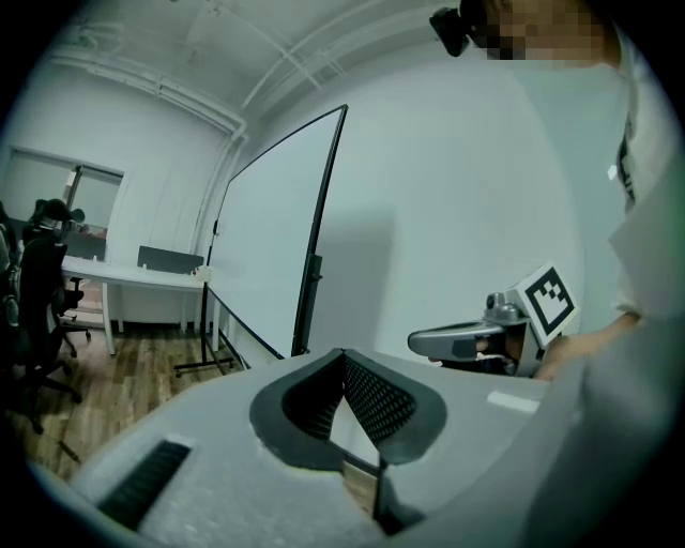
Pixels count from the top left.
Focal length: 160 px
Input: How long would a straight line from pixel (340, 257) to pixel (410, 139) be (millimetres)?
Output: 755
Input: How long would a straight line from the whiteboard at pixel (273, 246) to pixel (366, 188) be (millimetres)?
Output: 579
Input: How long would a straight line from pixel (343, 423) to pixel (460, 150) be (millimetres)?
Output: 1449
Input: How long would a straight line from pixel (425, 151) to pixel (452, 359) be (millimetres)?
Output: 901
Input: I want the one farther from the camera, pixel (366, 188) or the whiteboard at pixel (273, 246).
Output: pixel (366, 188)
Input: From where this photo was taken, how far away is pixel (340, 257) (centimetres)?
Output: 83.2
